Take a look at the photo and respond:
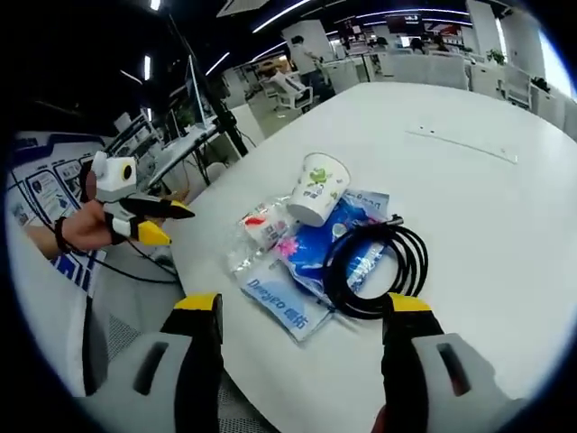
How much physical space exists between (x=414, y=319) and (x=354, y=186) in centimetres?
27.1

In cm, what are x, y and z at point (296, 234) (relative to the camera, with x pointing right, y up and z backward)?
(0.0, -3.2, -25.9)

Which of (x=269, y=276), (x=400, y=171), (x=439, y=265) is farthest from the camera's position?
(x=400, y=171)

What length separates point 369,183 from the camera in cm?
30.7

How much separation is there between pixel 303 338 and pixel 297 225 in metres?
0.155

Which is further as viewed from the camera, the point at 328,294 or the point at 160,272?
the point at 160,272

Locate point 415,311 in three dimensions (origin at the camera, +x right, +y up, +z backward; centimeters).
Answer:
(5.9, -5.0, -7.2)

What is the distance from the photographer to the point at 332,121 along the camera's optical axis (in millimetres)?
554

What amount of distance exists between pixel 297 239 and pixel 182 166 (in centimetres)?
137.7

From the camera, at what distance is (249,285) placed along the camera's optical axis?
0.222 m

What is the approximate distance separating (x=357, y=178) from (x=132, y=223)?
36.2 cm

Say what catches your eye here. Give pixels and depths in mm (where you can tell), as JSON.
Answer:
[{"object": "table", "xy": [504, 234]}, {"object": "cable", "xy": [379, 266]}, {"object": "blue packets", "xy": [306, 262], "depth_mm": 209}]

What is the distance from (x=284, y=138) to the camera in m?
0.584

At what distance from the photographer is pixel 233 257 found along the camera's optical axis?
305 mm

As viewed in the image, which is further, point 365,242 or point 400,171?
point 400,171

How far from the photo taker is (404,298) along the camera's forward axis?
86 millimetres

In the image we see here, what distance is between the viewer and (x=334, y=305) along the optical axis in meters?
0.169

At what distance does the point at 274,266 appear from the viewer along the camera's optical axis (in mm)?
246
